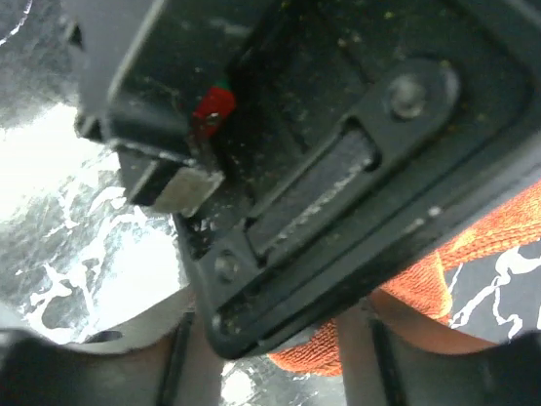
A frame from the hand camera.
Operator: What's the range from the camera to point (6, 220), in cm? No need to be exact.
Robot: 16 cm
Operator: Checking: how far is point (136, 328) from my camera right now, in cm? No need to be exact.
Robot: 8 cm
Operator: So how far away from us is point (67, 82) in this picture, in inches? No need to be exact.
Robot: 6 in
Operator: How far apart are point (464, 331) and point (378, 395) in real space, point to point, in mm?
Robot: 165 mm
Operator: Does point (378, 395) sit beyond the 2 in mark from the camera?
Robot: Yes
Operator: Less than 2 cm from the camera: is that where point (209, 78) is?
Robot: No
